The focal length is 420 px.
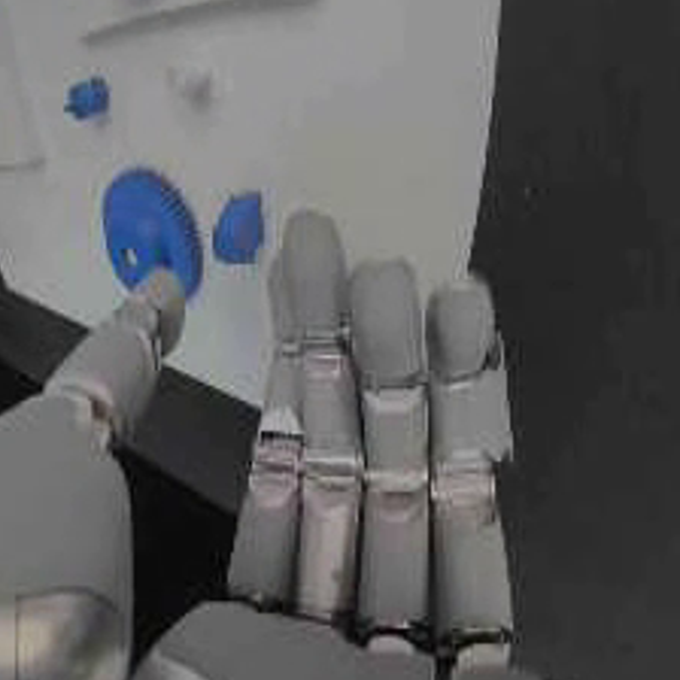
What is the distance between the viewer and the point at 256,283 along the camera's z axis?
178 mm

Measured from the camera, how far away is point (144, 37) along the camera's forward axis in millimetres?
136

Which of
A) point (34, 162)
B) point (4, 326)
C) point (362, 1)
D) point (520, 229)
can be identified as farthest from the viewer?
point (4, 326)

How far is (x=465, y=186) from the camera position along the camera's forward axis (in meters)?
0.13

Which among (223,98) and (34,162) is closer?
(223,98)

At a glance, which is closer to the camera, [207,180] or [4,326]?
[207,180]

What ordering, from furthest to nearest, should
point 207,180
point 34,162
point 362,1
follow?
point 34,162 > point 207,180 > point 362,1

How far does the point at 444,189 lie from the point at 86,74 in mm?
161

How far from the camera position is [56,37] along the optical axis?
14.3cm

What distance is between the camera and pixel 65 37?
0.468 feet

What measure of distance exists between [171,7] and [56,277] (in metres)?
0.20

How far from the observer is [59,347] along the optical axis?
30.5 centimetres

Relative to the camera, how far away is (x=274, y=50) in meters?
0.12

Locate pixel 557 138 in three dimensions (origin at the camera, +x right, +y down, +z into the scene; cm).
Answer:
(6.7, -4.7, 11.3)

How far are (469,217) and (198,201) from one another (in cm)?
10.9

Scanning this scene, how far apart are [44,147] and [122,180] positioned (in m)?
0.08

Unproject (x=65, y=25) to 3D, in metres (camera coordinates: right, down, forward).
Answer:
(-0.116, -0.121, 0.139)

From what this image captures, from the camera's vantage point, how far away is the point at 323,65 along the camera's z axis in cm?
12.4

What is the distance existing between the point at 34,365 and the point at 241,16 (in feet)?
1.29

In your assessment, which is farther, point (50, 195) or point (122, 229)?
point (50, 195)

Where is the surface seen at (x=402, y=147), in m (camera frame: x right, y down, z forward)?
(0.022, -0.049, 0.129)

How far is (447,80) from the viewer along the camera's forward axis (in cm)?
11.4

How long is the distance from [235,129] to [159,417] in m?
0.20
